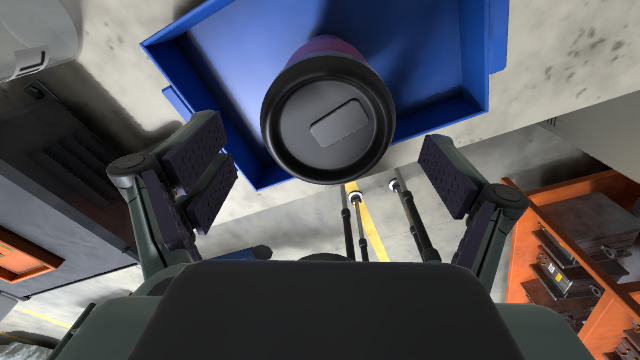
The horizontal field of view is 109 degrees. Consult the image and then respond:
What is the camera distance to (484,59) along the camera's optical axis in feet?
0.725

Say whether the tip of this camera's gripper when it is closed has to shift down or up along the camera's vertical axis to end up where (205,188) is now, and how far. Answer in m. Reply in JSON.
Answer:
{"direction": "down", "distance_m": 0.020}

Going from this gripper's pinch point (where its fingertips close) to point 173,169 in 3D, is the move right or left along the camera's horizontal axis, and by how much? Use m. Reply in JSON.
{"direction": "left", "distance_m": 0.058}

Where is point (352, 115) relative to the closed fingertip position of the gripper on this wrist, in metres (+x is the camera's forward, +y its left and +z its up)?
(0.000, -0.016, 0.021)

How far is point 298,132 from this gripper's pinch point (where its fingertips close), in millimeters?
23

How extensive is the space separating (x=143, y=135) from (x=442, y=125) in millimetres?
403

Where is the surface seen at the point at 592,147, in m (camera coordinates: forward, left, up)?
(0.860, -1.013, 0.121)

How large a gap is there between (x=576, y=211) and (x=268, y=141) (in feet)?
5.843

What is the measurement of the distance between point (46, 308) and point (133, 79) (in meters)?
4.144

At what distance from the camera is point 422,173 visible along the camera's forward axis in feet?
4.681

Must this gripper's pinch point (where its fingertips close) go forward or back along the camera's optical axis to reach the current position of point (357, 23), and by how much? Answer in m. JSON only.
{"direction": "forward", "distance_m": 0.115}

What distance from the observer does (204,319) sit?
0.062 ft

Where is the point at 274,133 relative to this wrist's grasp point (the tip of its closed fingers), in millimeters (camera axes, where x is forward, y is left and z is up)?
(7, 30, 11)

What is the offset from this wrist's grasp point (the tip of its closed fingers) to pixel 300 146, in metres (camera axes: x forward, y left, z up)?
(0.017, 0.015, 0.005)

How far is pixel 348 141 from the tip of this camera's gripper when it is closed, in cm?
2.3

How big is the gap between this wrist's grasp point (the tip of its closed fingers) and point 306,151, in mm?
23

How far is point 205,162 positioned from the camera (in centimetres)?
10.9

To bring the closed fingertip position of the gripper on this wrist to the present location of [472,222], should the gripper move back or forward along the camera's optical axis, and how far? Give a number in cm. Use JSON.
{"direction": "back", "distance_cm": 4.5}

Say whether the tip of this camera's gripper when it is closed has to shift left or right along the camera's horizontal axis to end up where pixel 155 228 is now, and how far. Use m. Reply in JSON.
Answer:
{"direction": "left", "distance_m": 0.045}

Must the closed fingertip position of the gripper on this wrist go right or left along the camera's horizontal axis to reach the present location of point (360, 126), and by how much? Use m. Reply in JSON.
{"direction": "right", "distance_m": 0.021}
